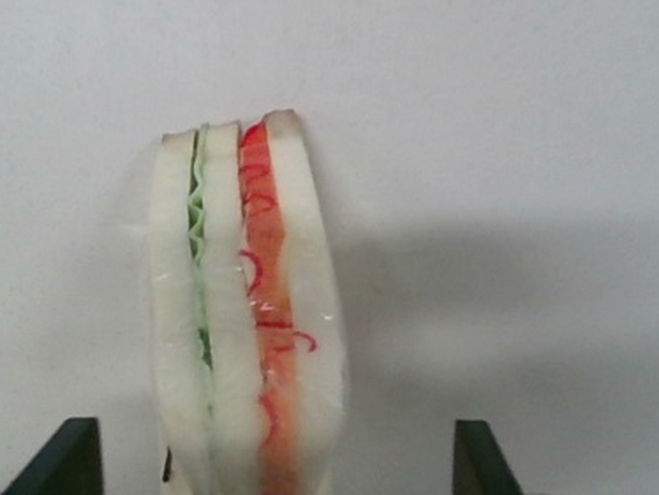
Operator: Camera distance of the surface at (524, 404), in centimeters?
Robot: 25.6 cm
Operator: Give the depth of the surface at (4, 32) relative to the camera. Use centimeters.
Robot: 22.0 cm
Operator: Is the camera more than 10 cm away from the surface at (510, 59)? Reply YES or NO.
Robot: YES
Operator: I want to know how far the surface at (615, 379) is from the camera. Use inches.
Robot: 10.1 in
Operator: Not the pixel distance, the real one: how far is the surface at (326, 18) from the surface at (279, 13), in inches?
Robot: 0.6 in
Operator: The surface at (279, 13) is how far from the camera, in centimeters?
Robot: 22.6 cm
